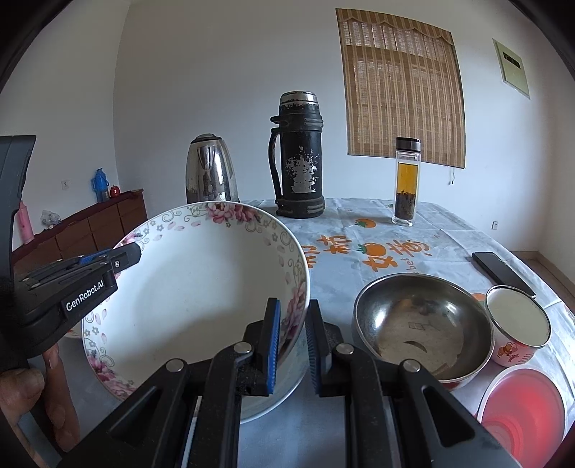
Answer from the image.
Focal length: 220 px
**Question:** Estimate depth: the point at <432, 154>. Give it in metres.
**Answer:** 1.52 metres

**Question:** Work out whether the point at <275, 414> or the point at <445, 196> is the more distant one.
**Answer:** the point at <445, 196>

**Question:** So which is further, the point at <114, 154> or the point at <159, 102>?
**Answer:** the point at <114, 154>

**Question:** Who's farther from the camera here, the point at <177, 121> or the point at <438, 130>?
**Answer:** the point at <177, 121>

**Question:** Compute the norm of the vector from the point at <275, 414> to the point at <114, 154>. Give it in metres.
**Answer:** 2.98 metres

